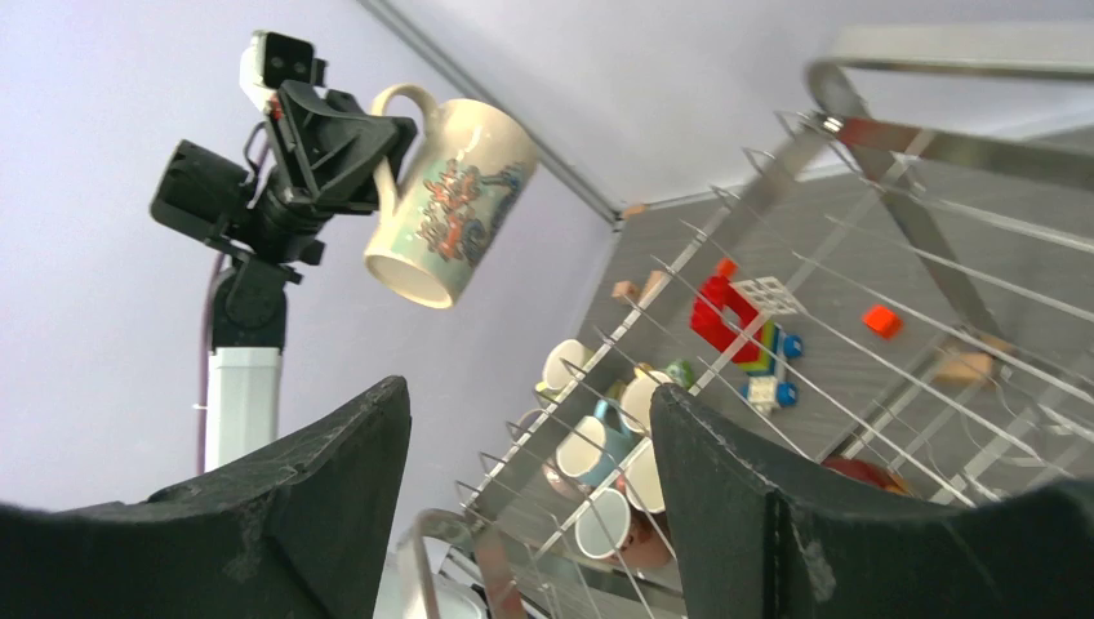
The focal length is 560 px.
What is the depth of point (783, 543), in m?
0.07
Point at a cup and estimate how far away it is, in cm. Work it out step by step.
Pixel: (445, 206)
Opposite edges: (373, 274), (474, 100)
Span in pixels = √((474 - 373)² + (274 - 100)²) = 201 px
Physical span ≈ 14.5 cm
Depth = focal length · physical span / span in pixels = 560 · 14.5 / 201 = 40.4 cm
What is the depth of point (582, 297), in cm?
109.5
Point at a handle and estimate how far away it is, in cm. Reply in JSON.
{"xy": [412, 90], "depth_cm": 39.2}
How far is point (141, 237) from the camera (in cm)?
71.6
